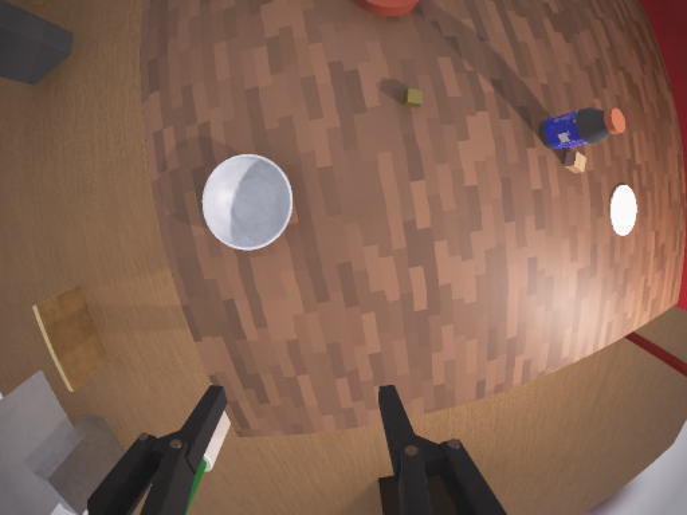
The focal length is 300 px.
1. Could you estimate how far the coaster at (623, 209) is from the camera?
about 37.6 cm
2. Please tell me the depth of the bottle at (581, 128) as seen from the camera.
about 26.3 cm
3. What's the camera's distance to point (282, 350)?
about 41.7 cm
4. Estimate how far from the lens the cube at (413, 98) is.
about 32.8 cm
